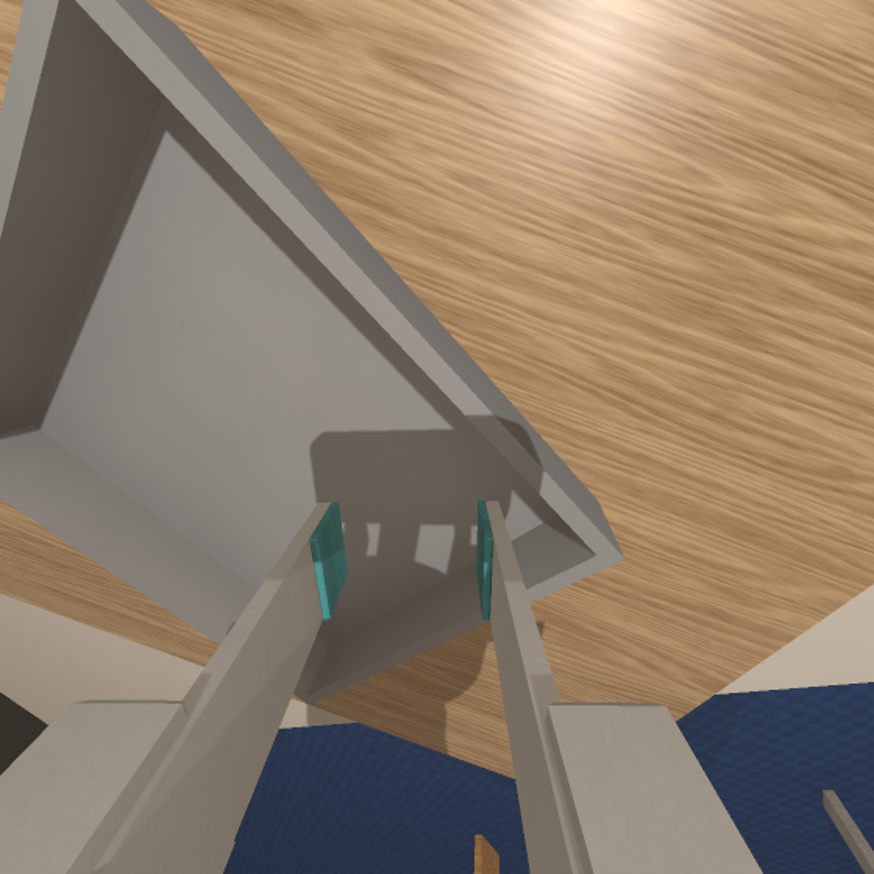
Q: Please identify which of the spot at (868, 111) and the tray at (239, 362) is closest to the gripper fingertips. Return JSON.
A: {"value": "tray"}
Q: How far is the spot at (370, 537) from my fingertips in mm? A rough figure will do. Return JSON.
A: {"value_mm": 66}
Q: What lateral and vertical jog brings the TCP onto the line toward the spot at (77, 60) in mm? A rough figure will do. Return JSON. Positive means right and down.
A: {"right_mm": -73, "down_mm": -113}
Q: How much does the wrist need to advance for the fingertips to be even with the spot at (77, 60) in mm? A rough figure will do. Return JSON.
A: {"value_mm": 17}
